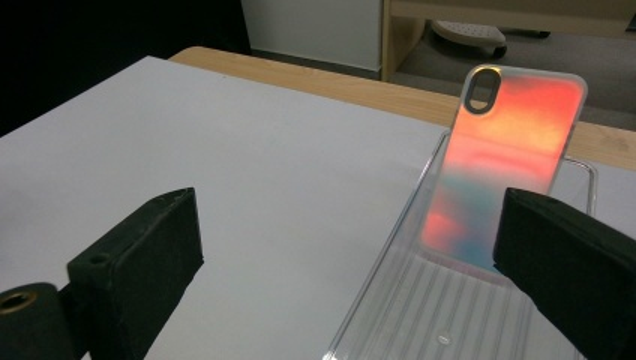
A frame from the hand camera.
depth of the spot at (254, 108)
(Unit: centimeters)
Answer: 43.4 cm
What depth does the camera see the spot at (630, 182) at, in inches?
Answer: 11.4 in
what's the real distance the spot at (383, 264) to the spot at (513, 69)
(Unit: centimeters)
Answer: 16.3 cm
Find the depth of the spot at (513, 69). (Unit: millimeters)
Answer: 224 mm
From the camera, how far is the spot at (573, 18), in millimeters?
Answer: 1053 mm
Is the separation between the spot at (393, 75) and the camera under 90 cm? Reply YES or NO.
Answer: NO
